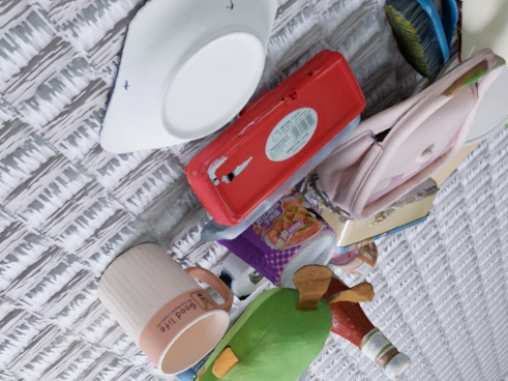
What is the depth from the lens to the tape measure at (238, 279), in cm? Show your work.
Opposite edges: (224, 257), (254, 293)
Actual span across the line of sight ~ 5.3 cm
Span in the image = sqrt((254 - 224)**2 + (293 - 257)**2) = 47 px
Focal length ~ 950 px
Depth = focal length * actual span / span in the image = 950 * 5.3 / 47 = 107.1 cm
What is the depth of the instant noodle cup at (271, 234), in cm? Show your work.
Opposite edges: (217, 242), (335, 237)
Actual span across the line of sight ~ 12.8 cm
Span in the image = sqrt((335 - 217)**2 + (242 - 237)**2) = 118 px
Depth = focal length * actual span / span in the image = 950 * 12.8 / 118 = 103.1 cm
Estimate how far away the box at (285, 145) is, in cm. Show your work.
Opposite edges: (202, 205), (352, 72)
Actual span across the line of sight ~ 19.7 cm
Span in the image = sqrt((352 - 202)**2 + (205 - 72)**2) = 200 px
Depth = focal length * actual span / span in the image = 950 * 19.7 / 200 = 93.6 cm
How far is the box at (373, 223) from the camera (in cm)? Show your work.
Opposite edges: (302, 188), (438, 191)
Actual span across the line of sight ~ 16.5 cm
Span in the image = sqrt((438 - 302)**2 + (191 - 188)**2) = 136 px
Depth = focal length * actual span / span in the image = 950 * 16.5 / 136 = 115.3 cm
